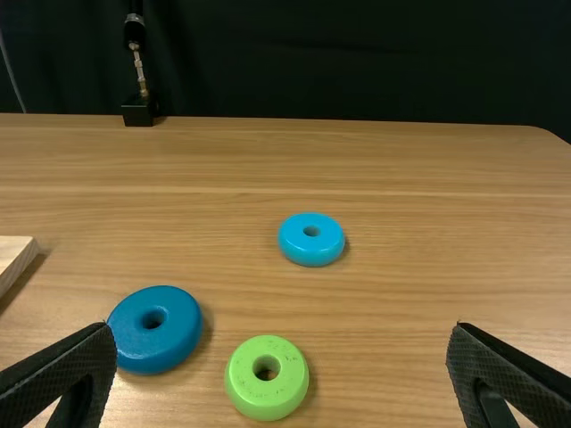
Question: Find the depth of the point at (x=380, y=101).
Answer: roughly 670 mm

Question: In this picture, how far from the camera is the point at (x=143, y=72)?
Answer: roughly 566 mm

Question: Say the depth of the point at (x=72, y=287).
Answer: roughly 291 mm

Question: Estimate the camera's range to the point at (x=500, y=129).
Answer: roughly 585 mm

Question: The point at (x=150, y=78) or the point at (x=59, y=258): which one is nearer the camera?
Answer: the point at (x=59, y=258)

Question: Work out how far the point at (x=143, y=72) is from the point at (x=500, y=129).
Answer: roughly 607 mm

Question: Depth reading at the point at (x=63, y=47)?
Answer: roughly 637 mm

